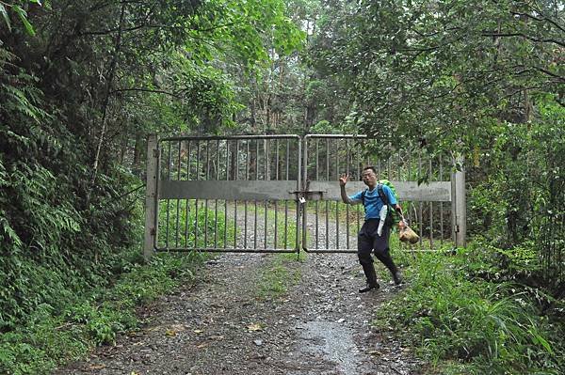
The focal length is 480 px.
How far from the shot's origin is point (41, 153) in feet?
21.9

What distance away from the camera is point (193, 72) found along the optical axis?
30.9 ft

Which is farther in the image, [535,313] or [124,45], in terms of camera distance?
[124,45]

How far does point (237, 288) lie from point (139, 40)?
14.1 ft

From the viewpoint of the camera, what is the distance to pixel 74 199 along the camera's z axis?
7203mm

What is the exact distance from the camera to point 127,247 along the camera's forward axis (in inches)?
336

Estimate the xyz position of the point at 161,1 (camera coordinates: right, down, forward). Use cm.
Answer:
(-168, -259, 666)

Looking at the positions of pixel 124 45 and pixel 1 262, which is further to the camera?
pixel 124 45

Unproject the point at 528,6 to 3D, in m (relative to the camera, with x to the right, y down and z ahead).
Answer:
(2.29, -1.69, 4.45)

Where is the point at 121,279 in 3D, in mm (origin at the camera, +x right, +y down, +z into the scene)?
(-2326, 1337, 6941)

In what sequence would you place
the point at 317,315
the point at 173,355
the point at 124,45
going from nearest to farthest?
1. the point at 173,355
2. the point at 317,315
3. the point at 124,45

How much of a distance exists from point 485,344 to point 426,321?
2.16 feet

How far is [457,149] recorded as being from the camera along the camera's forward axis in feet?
16.5

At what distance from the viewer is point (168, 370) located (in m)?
4.32

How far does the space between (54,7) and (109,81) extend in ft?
4.76

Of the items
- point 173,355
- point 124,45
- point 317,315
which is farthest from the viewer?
point 124,45

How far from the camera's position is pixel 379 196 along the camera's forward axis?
22.3 feet

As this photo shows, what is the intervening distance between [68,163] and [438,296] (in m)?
5.48

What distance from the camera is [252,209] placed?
18.1 meters

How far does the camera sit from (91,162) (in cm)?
795

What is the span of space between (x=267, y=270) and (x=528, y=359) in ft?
15.6

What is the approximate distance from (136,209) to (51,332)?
5611mm

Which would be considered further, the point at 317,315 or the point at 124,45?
the point at 124,45
